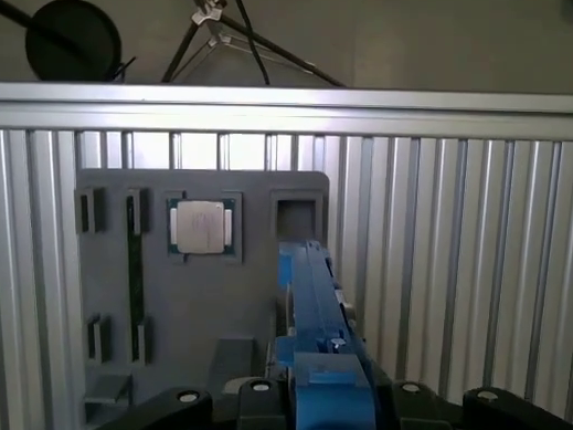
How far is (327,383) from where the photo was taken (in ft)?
0.355

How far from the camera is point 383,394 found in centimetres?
11.4

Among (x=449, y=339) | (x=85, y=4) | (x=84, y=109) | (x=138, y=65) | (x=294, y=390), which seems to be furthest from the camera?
(x=138, y=65)

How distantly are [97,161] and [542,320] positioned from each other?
0.408 meters

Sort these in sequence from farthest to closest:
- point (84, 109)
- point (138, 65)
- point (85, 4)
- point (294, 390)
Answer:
point (138, 65)
point (85, 4)
point (84, 109)
point (294, 390)

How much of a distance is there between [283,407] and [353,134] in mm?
293

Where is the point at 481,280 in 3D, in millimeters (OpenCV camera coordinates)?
(170, 57, 383)

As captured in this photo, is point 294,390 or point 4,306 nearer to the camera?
point 294,390

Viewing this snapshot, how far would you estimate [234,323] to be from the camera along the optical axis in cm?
37.0

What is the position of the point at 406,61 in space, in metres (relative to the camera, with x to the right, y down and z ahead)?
(0.313, -0.400, 1.146)

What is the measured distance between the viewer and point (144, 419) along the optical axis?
0.316 ft

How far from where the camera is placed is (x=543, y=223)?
0.380 metres

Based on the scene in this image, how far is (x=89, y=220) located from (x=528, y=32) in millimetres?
1240

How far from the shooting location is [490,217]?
37.9 centimetres

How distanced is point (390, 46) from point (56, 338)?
3.457ft

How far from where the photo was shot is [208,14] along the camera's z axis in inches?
29.20

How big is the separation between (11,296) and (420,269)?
0.349 m

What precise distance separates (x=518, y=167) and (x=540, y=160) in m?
0.019

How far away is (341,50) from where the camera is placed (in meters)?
1.133

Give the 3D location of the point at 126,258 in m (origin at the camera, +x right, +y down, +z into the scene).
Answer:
(-0.128, 0.034, 0.345)

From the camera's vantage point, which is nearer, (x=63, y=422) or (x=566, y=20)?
(x=63, y=422)

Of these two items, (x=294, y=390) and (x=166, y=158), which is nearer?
(x=294, y=390)

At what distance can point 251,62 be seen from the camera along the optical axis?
1071 millimetres
